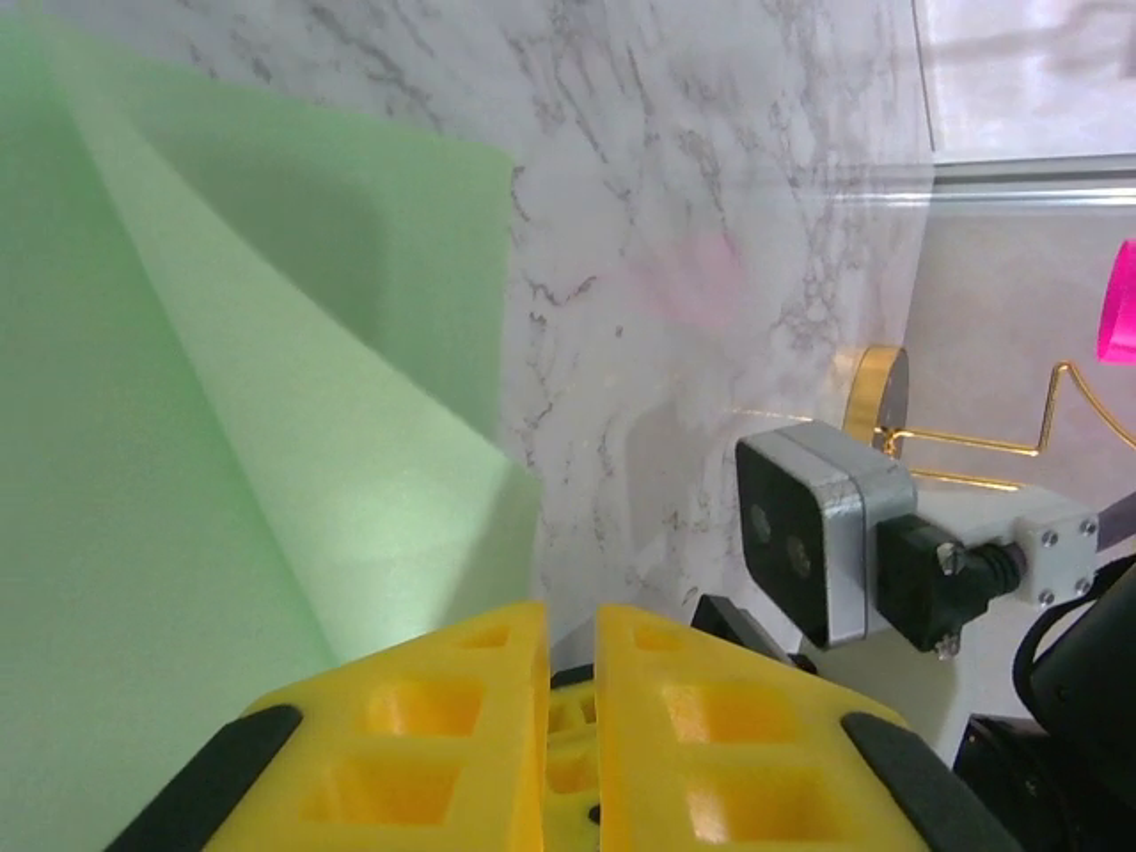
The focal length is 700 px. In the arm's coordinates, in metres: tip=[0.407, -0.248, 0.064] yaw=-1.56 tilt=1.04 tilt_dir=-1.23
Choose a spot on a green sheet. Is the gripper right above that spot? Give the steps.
Green sheet: at (261, 489)
Going straight down, the gripper lands at: (323, 552)
Error right in the image ~ -0.011 m
Error up in the image ~ 0.015 m
Image right, in the arm's axes = (cos(yaw), sin(yaw)) = (cos(-1.56), sin(-1.56)) = (0.011, -1.000)
Image up, in the arm's axes = (-sin(yaw), cos(yaw)) = (1.000, 0.011)
Move = error right * image right + error up * image up = -0.011 * (0.011, -1.000) + 0.015 * (1.000, 0.011) = (0.015, 0.011) m
Target = tip + move = (0.407, -0.248) + (0.015, 0.011) = (0.422, -0.237) m
Distance to move = sqrt(0.015**2 + 0.011**2) = 0.019 m
Lined up (within 0.02 m)? 0.019 < 0.02, so yes
